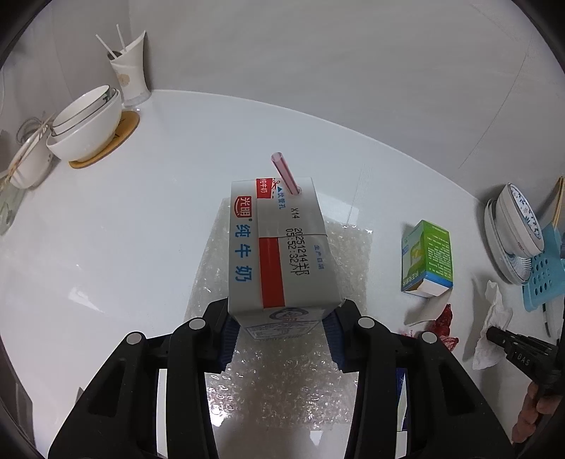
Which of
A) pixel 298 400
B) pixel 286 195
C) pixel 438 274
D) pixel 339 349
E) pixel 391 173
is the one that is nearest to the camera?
pixel 339 349

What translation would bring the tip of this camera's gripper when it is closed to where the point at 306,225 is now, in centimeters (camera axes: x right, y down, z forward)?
(1.1, -3.7, -4.4)

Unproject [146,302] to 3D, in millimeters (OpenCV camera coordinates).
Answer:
(-139, 73, 185)

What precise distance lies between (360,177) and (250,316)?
0.281 metres

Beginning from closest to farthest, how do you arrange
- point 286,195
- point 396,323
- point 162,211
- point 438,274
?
point 286,195 → point 438,274 → point 396,323 → point 162,211

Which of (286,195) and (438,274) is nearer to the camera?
(286,195)

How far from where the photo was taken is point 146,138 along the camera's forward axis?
311 mm

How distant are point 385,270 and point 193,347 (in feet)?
0.739

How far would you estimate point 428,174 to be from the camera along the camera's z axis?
0.330 meters

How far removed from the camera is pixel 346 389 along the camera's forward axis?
16.1 cm

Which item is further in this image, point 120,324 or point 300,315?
point 120,324

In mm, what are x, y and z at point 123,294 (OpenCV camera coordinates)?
(-172, 68, 184)

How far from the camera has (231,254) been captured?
7.9 centimetres

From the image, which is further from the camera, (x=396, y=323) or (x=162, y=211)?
(x=162, y=211)

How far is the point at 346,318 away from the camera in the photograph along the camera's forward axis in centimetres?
7.8

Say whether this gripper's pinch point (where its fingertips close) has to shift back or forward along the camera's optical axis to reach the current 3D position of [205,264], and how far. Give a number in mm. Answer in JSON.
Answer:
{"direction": "forward", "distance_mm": 83}

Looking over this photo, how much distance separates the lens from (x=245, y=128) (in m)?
0.332

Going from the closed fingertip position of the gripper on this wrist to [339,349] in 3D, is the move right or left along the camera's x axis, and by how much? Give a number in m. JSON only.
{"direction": "right", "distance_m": 0.022}

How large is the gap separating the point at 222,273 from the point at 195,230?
0.205ft

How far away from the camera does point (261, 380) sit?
0.162 metres

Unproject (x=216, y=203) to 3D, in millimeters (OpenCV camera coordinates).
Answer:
(-77, -34, 252)

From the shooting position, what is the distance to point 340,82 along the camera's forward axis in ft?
0.949

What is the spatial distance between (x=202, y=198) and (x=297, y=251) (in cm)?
20.7

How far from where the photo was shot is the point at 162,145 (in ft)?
0.986

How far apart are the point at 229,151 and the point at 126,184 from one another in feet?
0.537

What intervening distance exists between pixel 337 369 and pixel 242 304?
0.163 metres

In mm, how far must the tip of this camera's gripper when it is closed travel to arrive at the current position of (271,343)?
84
